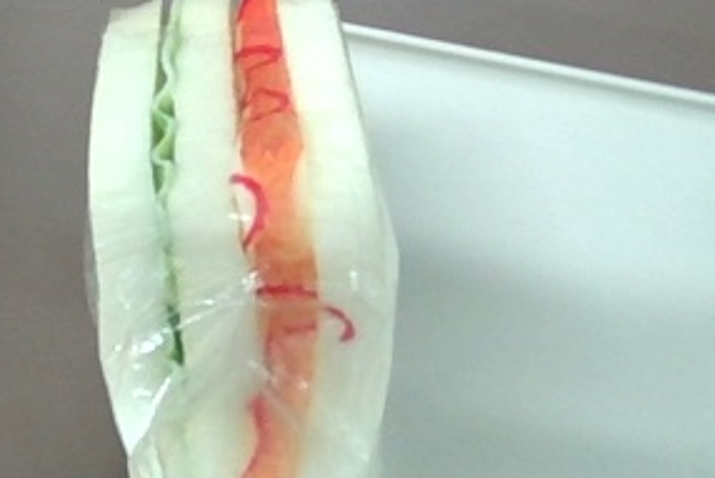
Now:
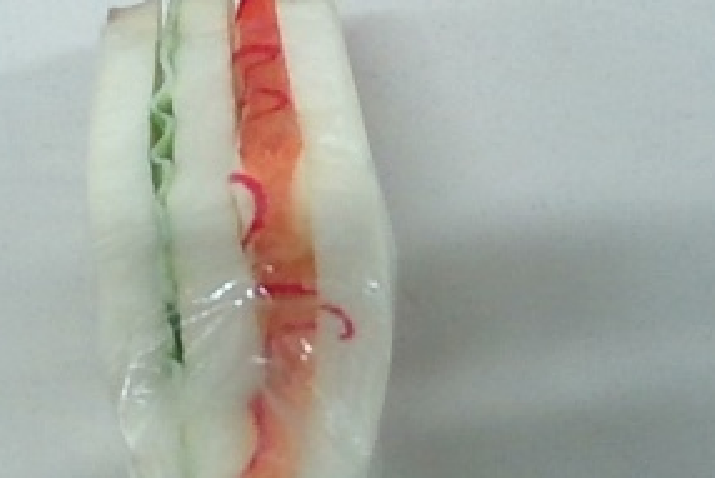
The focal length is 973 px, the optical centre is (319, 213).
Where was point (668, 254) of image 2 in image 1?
out of view
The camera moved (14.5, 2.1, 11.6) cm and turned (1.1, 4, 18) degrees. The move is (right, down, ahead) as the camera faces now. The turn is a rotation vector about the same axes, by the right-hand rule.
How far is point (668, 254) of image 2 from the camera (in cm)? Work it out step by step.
In image 1: out of view, so can't triangulate
Depth by eye ~ 26.0 cm
